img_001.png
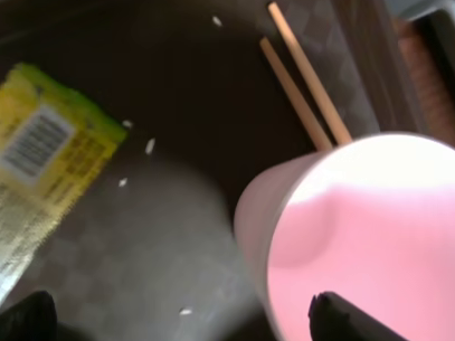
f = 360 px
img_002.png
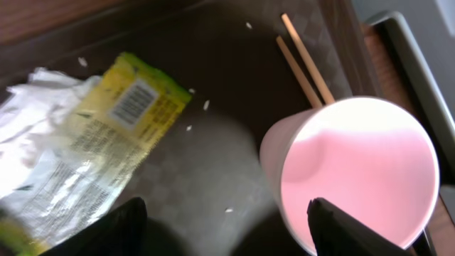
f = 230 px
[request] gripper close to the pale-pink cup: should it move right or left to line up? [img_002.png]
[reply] Right
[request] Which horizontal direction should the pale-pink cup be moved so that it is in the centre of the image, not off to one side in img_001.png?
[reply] Left
